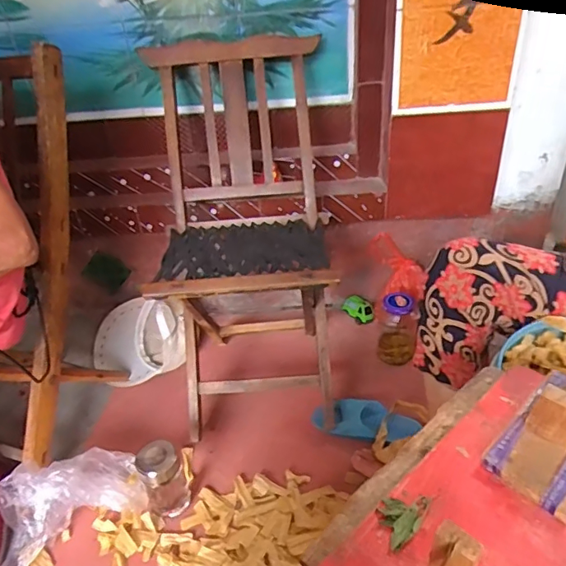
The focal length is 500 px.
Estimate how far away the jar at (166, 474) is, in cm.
92.8
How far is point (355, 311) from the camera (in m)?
1.363
